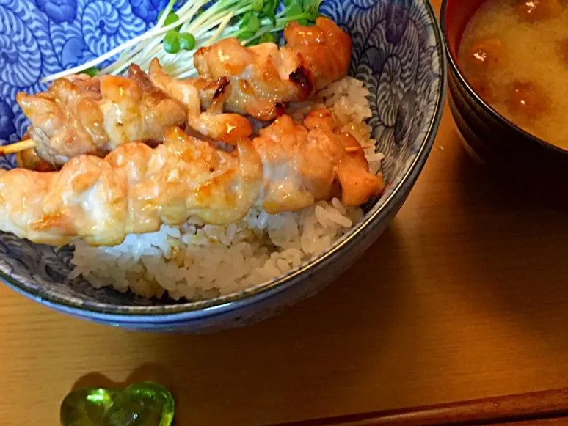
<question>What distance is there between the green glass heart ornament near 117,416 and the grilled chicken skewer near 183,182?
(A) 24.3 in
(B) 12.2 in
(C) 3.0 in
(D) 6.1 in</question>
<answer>(C) 3.0 in</answer>
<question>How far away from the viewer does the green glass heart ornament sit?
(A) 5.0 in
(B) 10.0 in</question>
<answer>(B) 10.0 in</answer>
